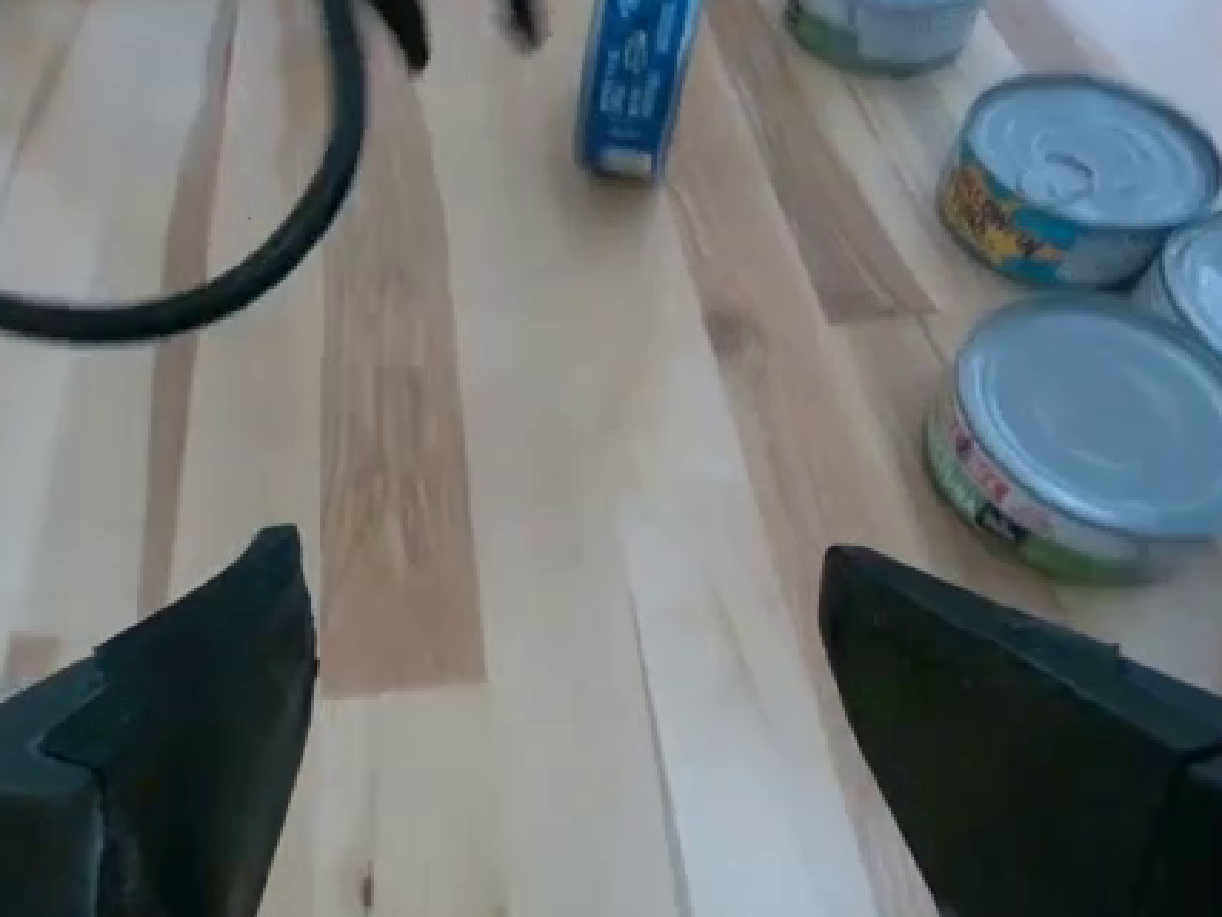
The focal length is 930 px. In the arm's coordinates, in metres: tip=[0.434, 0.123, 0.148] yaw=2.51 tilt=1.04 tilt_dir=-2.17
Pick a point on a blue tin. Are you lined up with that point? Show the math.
Blue tin: pixel (643, 49)
Where the gripper would land if it went straight down: (567, 883)
Offset right in the image ≈ 0.037 m
Offset up in the image ≈ 0.251 m
Image right, in the arm's axes = (cos(yaw), sin(yaw)) = (cos(2.51), sin(2.51)) = (-0.807, 0.590)
Image up, in the arm's axes = (-sin(yaw), cos(yaw)) = (-0.590, -0.807)
Move = offset right · image right + offset up · image up = 0.037 · (-0.807, 0.590) + 0.251 · (-0.590, -0.807) = (-0.178, -0.181) m
Target = tip + move = (0.434, 0.123) + (-0.178, -0.181) = (0.256, -0.058) m
Length of the move = √((-0.178)² + (-0.181)²) = 0.254 m
Lined up (within 0.02 m)? 0.254 ≥ 0.02, so no
